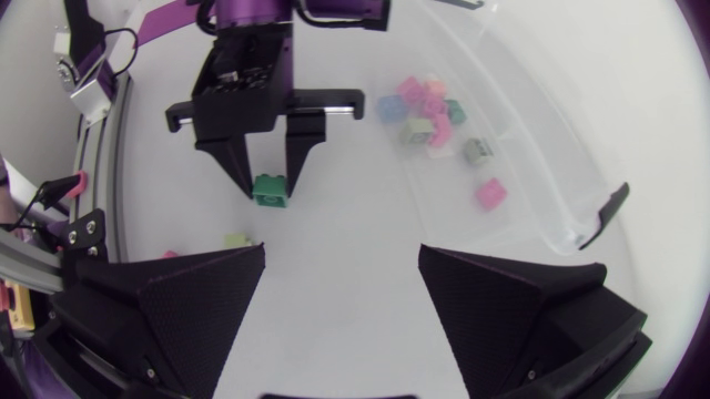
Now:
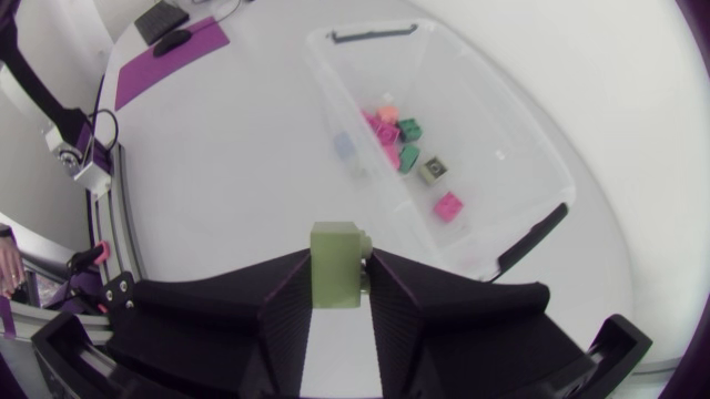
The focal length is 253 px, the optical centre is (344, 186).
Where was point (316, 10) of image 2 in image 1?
out of view
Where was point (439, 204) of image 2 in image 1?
[482, 189]
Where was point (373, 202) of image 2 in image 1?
[415, 174]
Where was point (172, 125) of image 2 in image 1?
[194, 65]
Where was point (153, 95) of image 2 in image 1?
[178, 38]
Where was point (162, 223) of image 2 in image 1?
[160, 162]
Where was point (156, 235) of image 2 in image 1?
[150, 175]
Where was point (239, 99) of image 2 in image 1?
hidden
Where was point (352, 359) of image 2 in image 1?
[372, 358]
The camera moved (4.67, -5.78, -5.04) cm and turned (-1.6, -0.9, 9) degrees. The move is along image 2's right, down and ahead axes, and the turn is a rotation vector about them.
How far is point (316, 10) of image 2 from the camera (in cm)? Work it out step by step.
In image 1: out of view, so can't triangulate
Estimated depth ≈ 57.9 cm
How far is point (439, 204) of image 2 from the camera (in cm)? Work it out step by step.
In image 1: (482, 189)
Lens distortion: too large to triangulate
Estimated depth ≈ 32.6 cm
